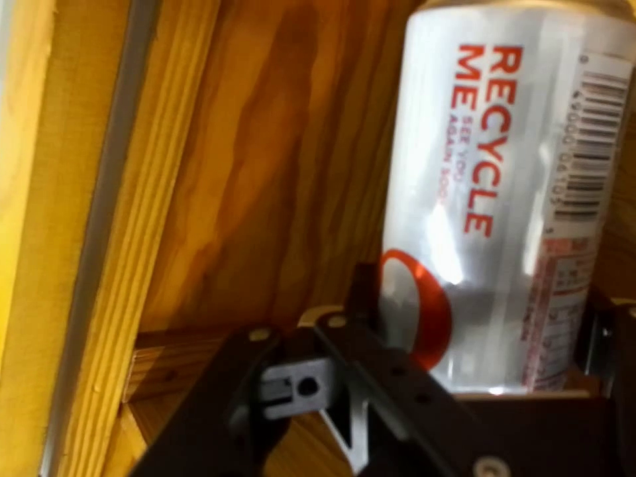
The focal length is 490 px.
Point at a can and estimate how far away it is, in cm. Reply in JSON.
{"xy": [517, 65], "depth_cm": 10.7}
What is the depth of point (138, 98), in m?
0.231
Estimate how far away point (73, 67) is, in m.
0.202
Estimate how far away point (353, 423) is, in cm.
10.7
